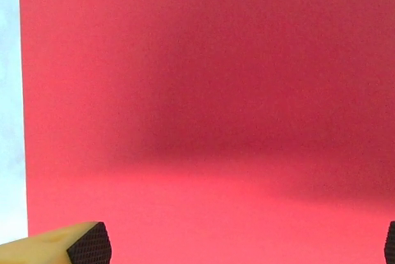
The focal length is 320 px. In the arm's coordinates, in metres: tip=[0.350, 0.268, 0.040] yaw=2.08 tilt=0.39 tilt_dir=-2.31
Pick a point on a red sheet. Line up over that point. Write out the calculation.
Red sheet: pixel (263, 79)
Spot straight below the gripper: (259, 200)
Offset right in the picture ≈ 0.002 m
Offset up in the picture ≈ 0.046 m
Picture right, in the arm's axes = (cos(yaw), sin(yaw)) = (cos(2.08), sin(2.08)) = (-0.487, 0.873)
Picture up, in the arm's axes = (-sin(yaw), cos(yaw)) = (-0.873, -0.487)
Move = offset right · picture right + offset up · picture up = 0.002 · (-0.487, 0.873) + 0.046 · (-0.873, -0.487) = (-0.041, -0.021) m
Goal = tip + move = (0.350, 0.268) + (-0.041, -0.021) = (0.309, 0.247) m
Length of the move = √((-0.041)² + (-0.021)²) = 0.046 m
Lined up before moving (within 0.02 m)? 0.046 ≥ 0.02, so no
